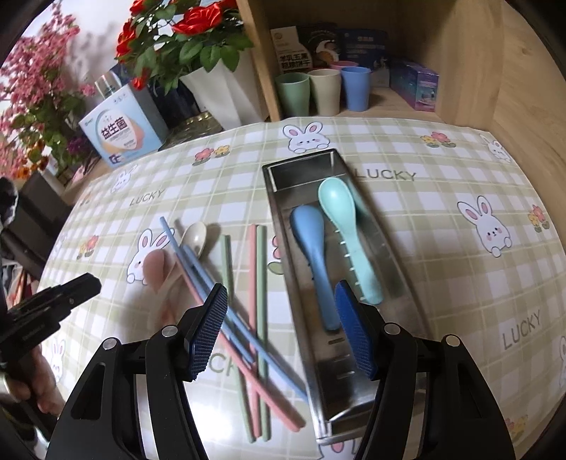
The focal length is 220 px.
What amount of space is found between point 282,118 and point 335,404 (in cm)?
47.3

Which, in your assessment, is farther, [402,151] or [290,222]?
[402,151]

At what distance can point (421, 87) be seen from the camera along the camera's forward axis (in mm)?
354

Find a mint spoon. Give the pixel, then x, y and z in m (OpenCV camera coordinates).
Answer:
(345, 226), at (0.067, -0.009, 0.216)

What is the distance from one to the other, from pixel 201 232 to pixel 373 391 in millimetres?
249

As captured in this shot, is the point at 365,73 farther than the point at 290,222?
Yes

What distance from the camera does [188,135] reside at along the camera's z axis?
0.544 metres

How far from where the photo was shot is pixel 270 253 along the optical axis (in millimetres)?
235

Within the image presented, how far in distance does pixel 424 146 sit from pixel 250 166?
11.91 inches

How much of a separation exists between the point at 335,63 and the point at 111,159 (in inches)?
30.07

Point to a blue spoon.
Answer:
(311, 243)

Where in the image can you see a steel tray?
(279, 197)

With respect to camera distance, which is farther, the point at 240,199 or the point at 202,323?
the point at 240,199

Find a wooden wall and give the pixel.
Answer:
[523,71]

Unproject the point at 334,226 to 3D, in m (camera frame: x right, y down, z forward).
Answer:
(0.062, -0.009, 0.238)

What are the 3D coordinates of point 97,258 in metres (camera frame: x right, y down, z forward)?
(-0.334, 0.044, 0.299)

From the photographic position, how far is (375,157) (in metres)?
0.294

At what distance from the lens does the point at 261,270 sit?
22.2cm

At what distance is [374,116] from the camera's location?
1.352 ft

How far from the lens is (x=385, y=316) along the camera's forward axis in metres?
0.170

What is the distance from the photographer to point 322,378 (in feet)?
0.495
